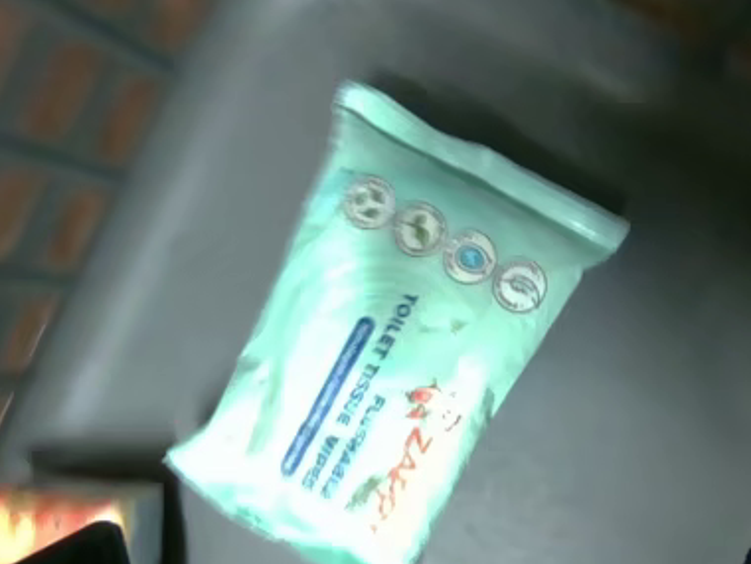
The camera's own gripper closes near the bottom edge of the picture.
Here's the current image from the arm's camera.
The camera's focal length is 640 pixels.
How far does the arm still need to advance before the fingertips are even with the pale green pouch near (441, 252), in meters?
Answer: 0.10 meters
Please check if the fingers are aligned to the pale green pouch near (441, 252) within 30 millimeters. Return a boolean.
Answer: true
